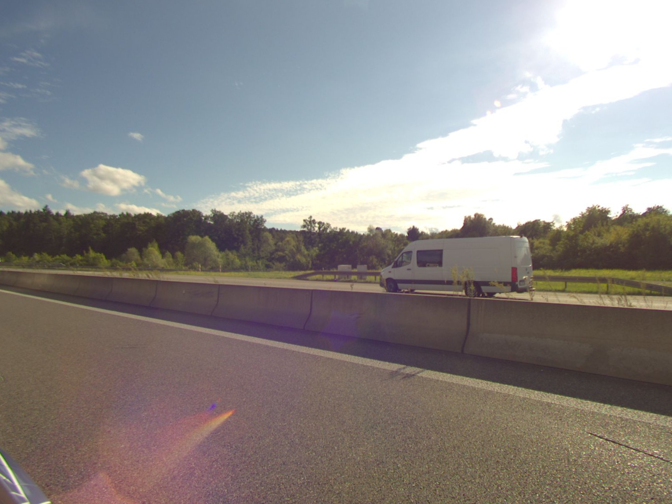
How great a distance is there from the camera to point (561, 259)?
15959 millimetres

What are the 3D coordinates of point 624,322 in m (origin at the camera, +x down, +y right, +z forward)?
(0.83, 3.49, 5.16)

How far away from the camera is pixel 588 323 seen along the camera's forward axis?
5424mm

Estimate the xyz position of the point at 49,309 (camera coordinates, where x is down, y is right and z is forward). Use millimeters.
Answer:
(1673, -8630, 13651)

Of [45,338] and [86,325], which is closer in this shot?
[45,338]

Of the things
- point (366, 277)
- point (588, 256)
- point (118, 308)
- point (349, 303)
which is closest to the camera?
point (349, 303)

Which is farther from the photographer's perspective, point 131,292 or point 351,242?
point 351,242

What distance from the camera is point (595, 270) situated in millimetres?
15557

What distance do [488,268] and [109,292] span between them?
14617mm

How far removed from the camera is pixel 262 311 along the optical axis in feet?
32.6

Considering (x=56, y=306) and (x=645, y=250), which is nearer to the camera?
(x=56, y=306)

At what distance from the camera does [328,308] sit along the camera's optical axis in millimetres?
8618

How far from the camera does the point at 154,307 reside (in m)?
13.3

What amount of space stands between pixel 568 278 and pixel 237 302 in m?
12.0

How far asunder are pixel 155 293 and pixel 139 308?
2.26 feet

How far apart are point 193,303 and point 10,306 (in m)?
7.22

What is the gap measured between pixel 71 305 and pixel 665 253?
152 feet

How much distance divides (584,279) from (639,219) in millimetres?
36232

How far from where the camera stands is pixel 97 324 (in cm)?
1036

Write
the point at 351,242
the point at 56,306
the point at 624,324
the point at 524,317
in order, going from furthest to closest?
1. the point at 351,242
2. the point at 56,306
3. the point at 524,317
4. the point at 624,324

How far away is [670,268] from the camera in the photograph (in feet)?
110

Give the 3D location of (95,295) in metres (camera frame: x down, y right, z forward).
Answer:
(1.58, -9.02, 16.85)

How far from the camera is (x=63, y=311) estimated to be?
12839 mm
